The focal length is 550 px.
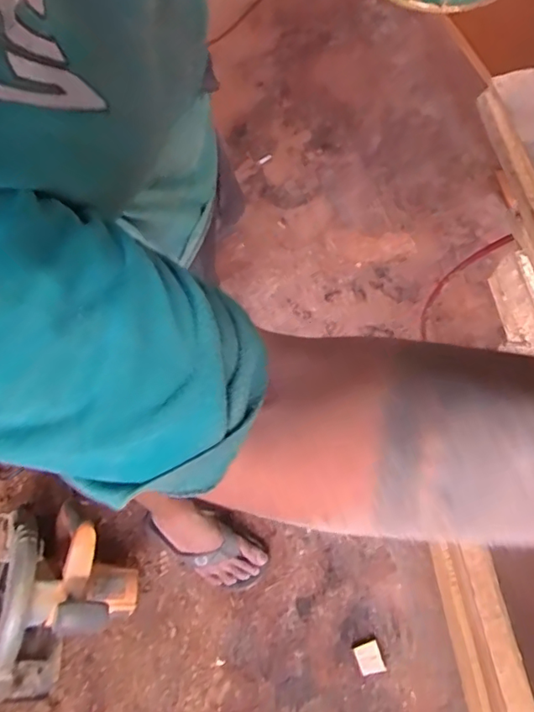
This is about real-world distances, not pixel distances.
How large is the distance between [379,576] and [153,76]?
977mm

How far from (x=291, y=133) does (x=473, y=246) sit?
0.602 m

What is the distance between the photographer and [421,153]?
4.921 feet

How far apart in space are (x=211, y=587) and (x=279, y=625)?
0.146 meters

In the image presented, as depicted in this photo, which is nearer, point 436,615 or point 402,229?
point 436,615

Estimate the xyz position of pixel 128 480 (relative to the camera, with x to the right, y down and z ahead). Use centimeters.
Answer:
(-5.5, 4.9, 21.4)

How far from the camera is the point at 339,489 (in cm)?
19.4

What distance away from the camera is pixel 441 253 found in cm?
131.1

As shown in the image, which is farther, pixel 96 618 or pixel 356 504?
pixel 96 618

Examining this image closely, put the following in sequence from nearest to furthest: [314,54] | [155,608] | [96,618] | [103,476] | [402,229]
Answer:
1. [103,476]
2. [96,618]
3. [155,608]
4. [402,229]
5. [314,54]

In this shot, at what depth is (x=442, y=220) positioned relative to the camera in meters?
1.371

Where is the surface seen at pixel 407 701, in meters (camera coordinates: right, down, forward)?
(0.246, 0.604, 0.955)

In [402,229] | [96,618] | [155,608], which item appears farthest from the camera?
[402,229]

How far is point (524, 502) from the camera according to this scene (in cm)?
17.4

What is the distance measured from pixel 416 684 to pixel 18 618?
0.677m

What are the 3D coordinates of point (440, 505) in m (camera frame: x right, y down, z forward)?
(0.058, 0.050, 0.184)

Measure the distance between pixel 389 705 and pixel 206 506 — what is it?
0.475 m

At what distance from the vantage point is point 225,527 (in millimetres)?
1065

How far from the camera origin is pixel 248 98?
65.01 inches

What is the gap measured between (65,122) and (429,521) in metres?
0.204

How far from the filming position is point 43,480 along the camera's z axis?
3.541 ft

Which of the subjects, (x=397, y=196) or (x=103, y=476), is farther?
(x=397, y=196)

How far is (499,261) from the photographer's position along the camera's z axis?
1257mm
